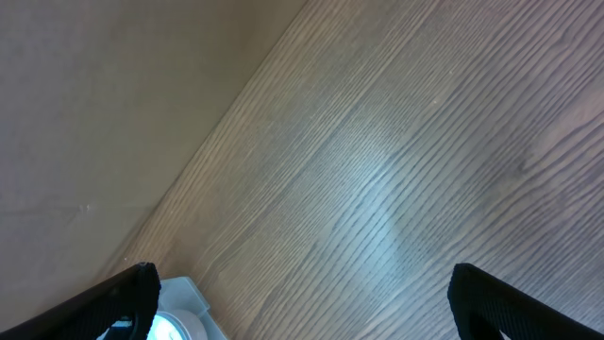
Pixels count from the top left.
Q1. Is the gap between the camera and the spot at (251, 59) smaller than 400mm?
A1. No

Q2. If I drew a straight line from the spot at (200, 242) to the spot at (350, 311), how long would it be? In mm, please. Digits only.
A2. 265

Q3. Along the viewing direction, how far away is the spot at (71, 71)? In mm, please. Digits only.
A3. 297

Q4. From the camera's viewpoint, is the spot at (308, 228) closer in than the spot at (200, 242)?
A4. Yes

